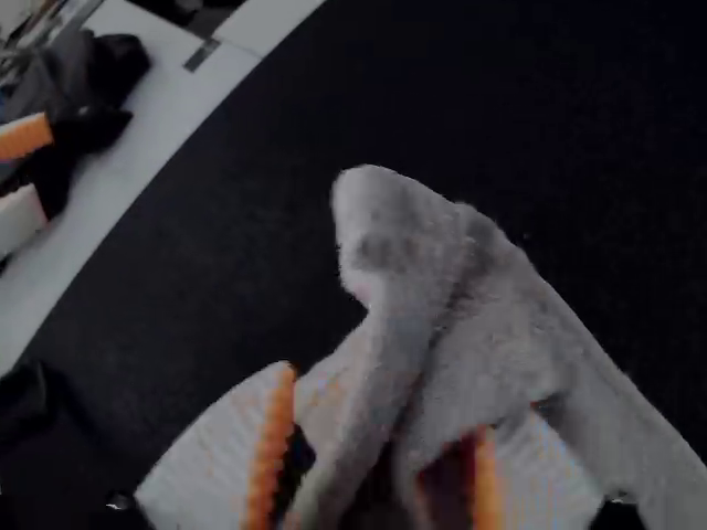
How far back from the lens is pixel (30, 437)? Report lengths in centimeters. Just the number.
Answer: 41.8
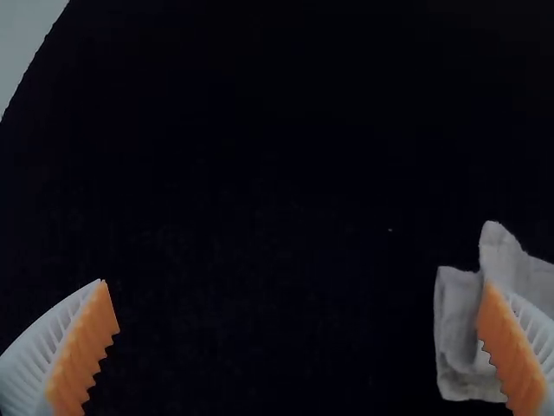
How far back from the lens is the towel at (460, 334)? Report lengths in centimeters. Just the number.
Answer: 23.9
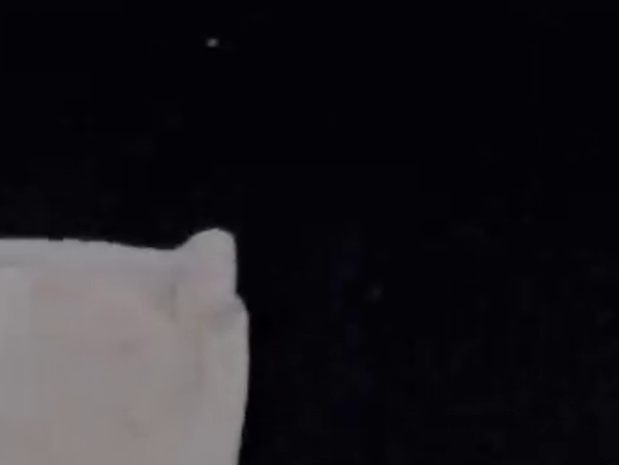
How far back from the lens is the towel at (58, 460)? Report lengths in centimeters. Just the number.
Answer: 23.1
